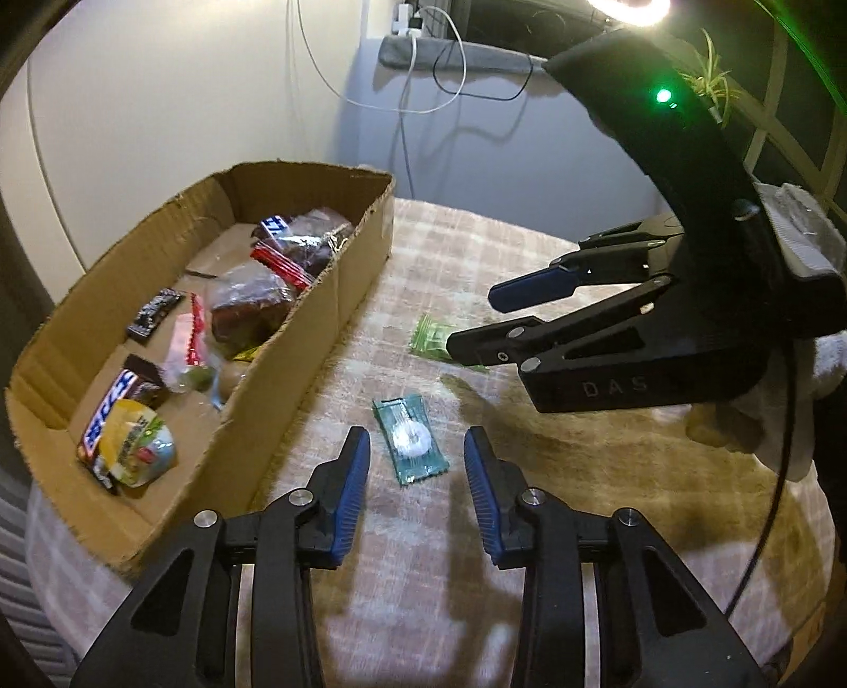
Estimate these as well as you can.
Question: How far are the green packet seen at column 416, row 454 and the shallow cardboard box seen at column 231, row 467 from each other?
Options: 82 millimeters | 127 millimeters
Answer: 82 millimeters

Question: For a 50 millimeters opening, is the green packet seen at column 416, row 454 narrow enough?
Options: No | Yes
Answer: Yes

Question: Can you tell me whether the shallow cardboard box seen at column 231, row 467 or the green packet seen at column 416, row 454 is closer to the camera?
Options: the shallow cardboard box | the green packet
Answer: the shallow cardboard box

